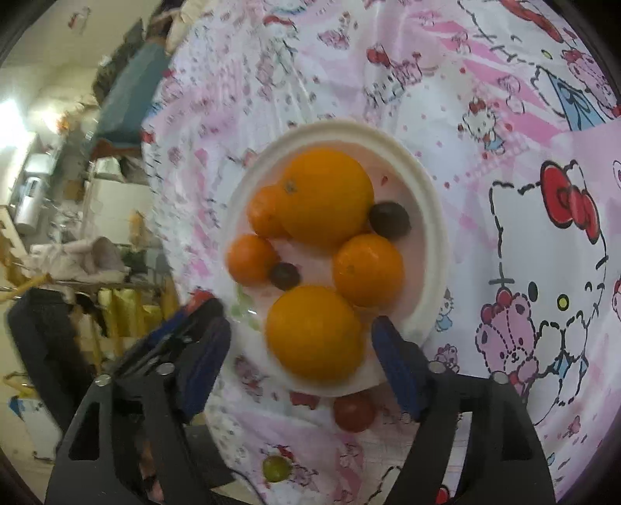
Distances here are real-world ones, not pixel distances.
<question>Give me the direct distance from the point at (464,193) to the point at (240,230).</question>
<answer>189 mm</answer>
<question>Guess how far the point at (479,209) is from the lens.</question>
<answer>100 mm</answer>
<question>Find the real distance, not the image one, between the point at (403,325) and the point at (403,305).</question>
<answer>11 mm</answer>
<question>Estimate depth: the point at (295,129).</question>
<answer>170 mm</answer>
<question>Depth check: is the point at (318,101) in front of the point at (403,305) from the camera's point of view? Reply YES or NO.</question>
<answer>NO</answer>
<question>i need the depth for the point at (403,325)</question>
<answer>121 mm</answer>
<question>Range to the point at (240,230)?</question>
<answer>224 mm</answer>
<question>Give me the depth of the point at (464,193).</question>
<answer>107 mm</answer>
